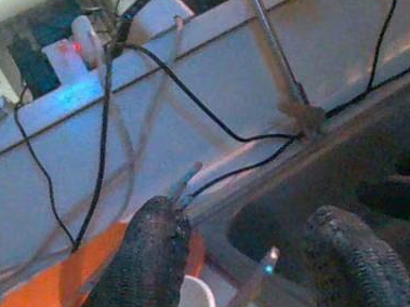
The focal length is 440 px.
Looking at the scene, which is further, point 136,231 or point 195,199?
point 195,199

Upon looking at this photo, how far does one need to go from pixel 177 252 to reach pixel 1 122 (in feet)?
1.701

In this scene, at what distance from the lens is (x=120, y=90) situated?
23.66 inches

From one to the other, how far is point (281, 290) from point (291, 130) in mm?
384

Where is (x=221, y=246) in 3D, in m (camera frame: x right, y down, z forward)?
(0.017, 0.102, 0.461)

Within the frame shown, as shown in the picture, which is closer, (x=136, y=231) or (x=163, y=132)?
(x=136, y=231)

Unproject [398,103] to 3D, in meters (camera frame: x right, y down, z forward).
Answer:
(0.279, -0.071, 0.632)

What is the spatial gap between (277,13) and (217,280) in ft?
1.422

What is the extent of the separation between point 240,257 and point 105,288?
0.364 metres

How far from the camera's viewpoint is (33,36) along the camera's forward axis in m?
0.618

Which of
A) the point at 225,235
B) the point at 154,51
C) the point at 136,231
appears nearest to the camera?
the point at 136,231

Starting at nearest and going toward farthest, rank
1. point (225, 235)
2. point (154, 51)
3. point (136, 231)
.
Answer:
1. point (136, 231)
2. point (225, 235)
3. point (154, 51)

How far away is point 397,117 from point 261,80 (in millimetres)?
203

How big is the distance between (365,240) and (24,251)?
1.861 feet

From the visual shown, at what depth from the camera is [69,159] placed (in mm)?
577

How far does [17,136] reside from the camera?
0.548 meters

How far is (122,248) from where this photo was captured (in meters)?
0.080

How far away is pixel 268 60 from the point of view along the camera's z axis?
0.664m

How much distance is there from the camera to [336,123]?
0.674 metres

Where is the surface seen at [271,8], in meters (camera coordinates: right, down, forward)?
(0.097, -0.208, 0.649)

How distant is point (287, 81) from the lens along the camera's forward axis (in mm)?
630

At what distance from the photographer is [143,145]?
0.619 meters
